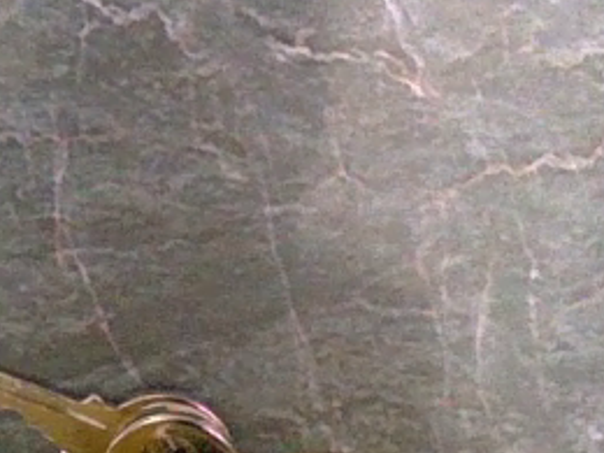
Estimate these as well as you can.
How far does the spot at pixel 426,105 lie from the point of view of this shot? No need to be exact.
9 cm.

Tell me the distance between the camera and the key at 29,412. No need to be exact.
9 cm.

From the camera, how far is the spot at pixel 286,284? No need to be exact.
9 cm.

